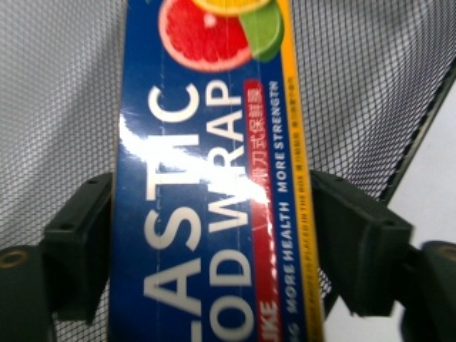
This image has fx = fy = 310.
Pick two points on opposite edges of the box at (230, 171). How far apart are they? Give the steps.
Physical span ~ 4.5 cm
Edges: (117, 171), (307, 171)
Span in pixels = 307 - 117 = 190 px
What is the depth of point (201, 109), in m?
0.075
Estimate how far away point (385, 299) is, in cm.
6.9
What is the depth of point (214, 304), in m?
0.064
